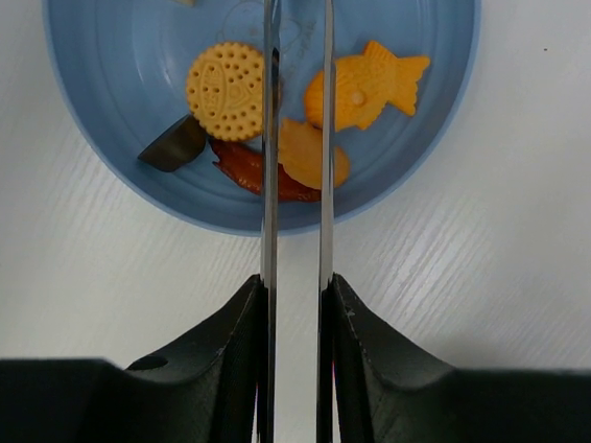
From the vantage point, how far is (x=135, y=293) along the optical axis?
24.2cm

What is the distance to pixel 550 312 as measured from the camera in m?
0.231

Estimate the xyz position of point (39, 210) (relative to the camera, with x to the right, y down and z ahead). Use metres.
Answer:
(-0.146, -0.006, 0.235)

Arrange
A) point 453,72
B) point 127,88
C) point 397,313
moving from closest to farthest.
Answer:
1. point 453,72
2. point 127,88
3. point 397,313

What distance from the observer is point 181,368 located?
0.226 feet

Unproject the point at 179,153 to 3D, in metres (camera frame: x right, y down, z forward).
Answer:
(-0.057, -0.033, 0.201)

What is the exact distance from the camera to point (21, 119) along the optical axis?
22.6 centimetres

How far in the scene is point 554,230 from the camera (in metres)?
0.222

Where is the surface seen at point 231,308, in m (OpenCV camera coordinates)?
(-0.017, 0.023, 0.107)

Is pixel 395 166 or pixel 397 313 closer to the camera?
pixel 395 166

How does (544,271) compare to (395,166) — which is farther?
(544,271)

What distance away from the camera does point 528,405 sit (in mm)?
31

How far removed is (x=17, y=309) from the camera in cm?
24.8

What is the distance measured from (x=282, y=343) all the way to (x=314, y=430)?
0.063 meters

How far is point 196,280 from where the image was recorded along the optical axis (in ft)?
0.782

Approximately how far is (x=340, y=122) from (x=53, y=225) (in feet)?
0.567

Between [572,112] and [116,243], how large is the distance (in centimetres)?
26.0

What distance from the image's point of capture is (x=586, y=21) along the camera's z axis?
0.202 metres

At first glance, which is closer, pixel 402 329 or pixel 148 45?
pixel 148 45

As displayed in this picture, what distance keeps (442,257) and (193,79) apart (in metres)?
0.163

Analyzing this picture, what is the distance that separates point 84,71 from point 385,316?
20.6 cm

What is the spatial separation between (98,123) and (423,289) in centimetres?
19.5

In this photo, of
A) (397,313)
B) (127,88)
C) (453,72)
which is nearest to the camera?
(453,72)
